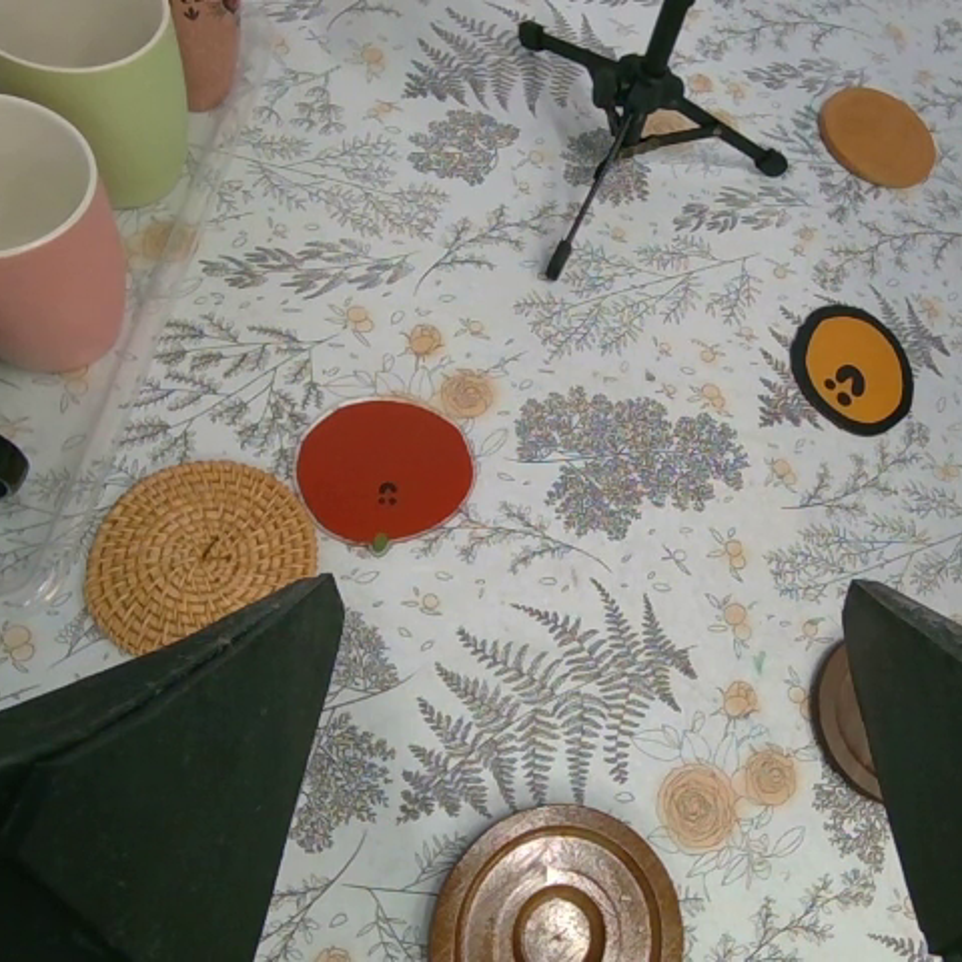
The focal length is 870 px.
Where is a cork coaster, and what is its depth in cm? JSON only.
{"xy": [205, 542], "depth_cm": 39.5}
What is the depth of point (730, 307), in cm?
53.0
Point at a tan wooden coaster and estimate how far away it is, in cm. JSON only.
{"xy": [558, 886], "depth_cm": 37.3}
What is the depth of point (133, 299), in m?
0.435
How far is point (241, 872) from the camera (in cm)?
10.9
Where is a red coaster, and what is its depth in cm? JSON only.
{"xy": [381, 459], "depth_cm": 43.3}
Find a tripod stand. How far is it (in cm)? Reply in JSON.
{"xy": [636, 85], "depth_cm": 49.1}
